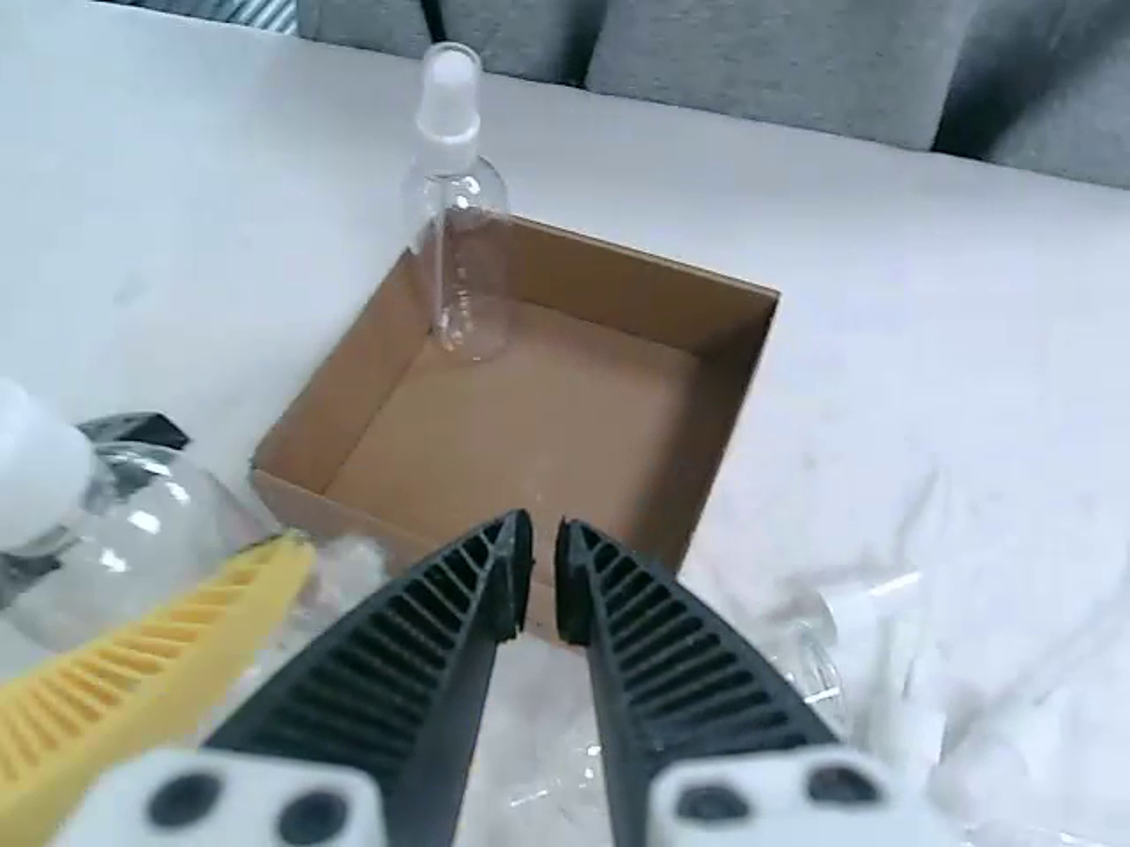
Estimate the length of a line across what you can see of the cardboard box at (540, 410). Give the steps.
Physical span ≈ 15.9 cm
Edge pixels: (351, 328), (710, 485)
Span in pixels = sqrt((710 - 351)^2 + (485 - 328)^2) = 392 px
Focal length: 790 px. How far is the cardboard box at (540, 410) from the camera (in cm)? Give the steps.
Distance = focal length * physical span / span in pixels = 790 * 15.9 / 392 = 32.0 cm
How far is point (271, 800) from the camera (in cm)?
7.1
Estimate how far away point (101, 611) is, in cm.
14.6
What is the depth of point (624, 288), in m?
0.348
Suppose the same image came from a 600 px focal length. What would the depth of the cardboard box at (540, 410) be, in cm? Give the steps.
Distance = focal length * physical span / span in pixels = 600 * 15.9 / 392 = 24.3 cm
